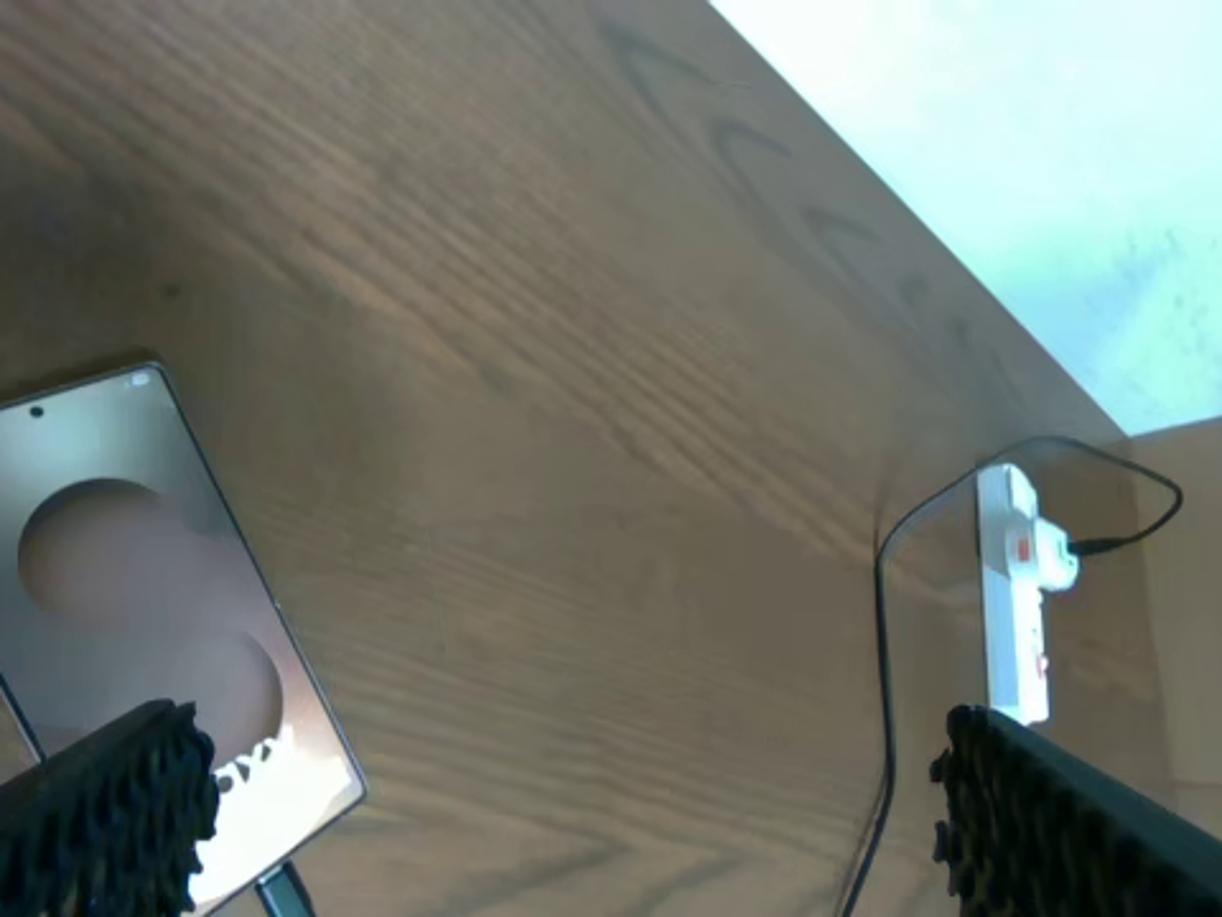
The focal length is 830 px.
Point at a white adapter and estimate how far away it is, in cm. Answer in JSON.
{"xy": [1027, 559], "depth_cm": 64.8}
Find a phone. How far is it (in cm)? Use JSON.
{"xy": [59, 495], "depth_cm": 24.1}
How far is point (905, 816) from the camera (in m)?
0.529
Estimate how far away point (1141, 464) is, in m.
1.030
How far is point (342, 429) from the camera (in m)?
0.317
